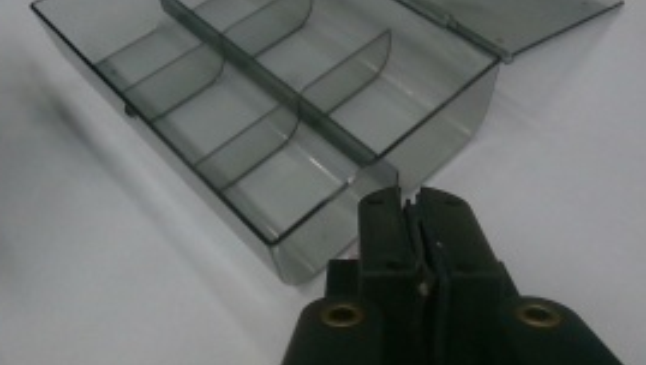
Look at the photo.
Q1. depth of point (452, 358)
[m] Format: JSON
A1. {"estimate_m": 0.076}

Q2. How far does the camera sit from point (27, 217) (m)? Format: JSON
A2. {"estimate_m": 0.240}

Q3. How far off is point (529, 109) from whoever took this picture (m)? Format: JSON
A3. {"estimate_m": 0.251}

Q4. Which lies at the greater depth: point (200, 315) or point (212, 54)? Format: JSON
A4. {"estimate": "point (212, 54)"}

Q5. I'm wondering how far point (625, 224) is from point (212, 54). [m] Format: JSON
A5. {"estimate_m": 0.206}

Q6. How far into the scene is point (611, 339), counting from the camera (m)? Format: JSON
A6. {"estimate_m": 0.184}

